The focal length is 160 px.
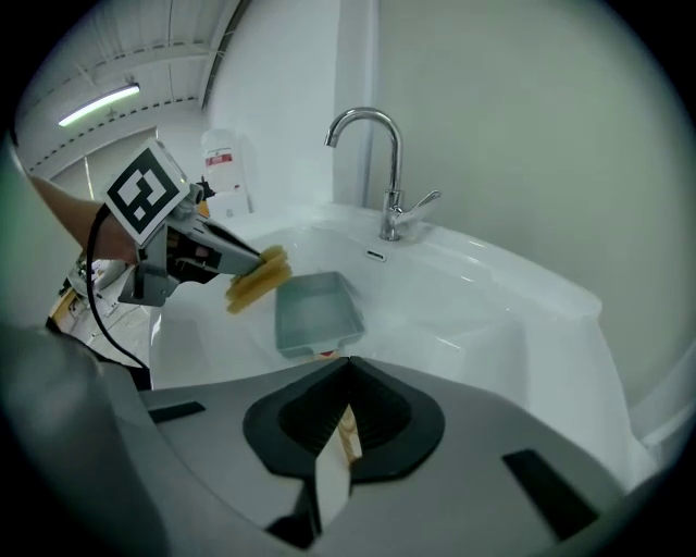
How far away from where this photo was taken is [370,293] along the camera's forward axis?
38.6cm

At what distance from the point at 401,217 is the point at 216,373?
430 mm

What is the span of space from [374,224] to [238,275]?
0.347m

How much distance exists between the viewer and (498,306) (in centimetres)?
21.8

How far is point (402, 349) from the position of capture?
288 mm

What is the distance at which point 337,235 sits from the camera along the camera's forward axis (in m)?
0.408

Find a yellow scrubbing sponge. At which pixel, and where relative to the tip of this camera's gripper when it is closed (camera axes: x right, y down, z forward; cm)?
(260, 277), offset (-10.4, -5.2, 8.5)

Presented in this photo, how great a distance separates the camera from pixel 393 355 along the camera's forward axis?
27.9 centimetres

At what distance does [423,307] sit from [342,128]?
0.374 metres

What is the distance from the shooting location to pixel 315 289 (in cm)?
41.7

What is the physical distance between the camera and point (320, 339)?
0.301 m

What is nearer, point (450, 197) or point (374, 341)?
point (374, 341)

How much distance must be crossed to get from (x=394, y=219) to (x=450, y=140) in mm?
329

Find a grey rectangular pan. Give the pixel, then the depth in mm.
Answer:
(313,313), 355 mm

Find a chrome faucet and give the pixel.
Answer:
(392, 215)

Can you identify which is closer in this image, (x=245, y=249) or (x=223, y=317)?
(x=245, y=249)

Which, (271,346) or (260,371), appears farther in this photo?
(271,346)

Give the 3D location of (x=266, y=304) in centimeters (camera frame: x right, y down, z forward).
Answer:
(-19.3, 6.3, 35.9)

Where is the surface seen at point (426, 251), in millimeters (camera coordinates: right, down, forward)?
(163, -54, 326)

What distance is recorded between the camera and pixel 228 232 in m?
0.190
